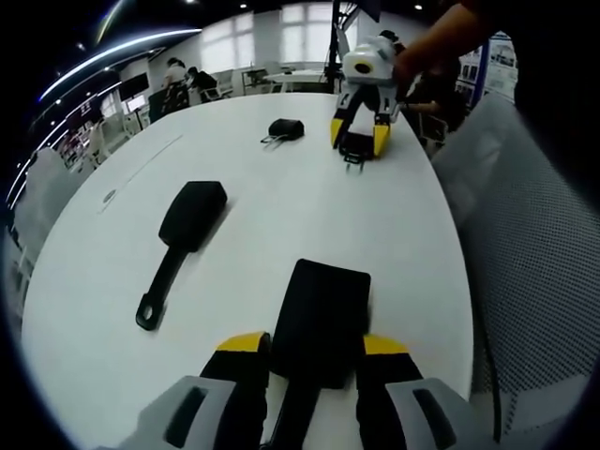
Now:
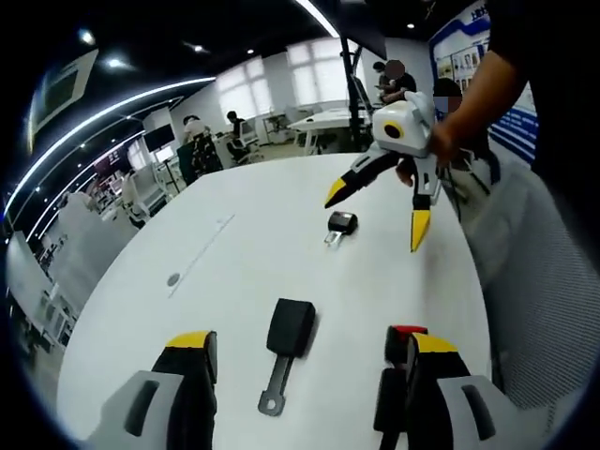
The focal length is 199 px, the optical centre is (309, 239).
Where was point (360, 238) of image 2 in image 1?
[305, 144]
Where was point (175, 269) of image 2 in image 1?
[113, 187]
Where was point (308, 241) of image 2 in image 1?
[246, 145]
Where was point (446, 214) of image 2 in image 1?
[410, 141]
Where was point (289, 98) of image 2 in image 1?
[272, 55]
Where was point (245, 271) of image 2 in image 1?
[173, 174]
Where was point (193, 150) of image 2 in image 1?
[165, 97]
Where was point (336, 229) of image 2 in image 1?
[277, 134]
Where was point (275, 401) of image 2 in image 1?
[156, 311]
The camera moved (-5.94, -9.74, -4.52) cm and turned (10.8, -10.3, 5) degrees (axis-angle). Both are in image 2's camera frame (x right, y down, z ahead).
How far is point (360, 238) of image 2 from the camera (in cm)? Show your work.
Match in image 1: (305, 144)
Lens distortion: too large to triangulate
Estimated depth ≈ 36.4 cm
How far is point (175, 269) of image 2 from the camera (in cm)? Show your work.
Match in image 1: (113, 187)
Lens distortion: too large to triangulate
Estimated depth ≈ 40.9 cm
